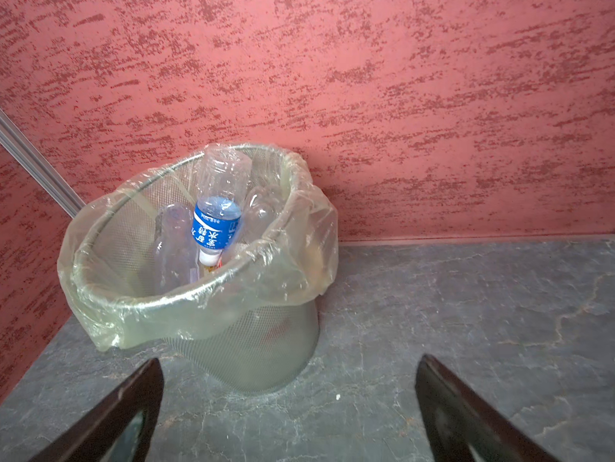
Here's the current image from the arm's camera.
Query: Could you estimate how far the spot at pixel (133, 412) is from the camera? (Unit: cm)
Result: It's about 7.6 cm away.
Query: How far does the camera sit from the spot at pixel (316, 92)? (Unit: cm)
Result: The spot at pixel (316, 92) sits about 40.0 cm away.
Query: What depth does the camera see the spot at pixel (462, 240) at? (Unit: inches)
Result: Estimated at 21.3 in.
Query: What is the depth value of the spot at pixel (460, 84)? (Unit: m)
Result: Approximately 0.376 m.
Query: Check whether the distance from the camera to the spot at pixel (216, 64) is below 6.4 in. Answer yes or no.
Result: no
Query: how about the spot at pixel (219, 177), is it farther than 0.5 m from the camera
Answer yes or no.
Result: no
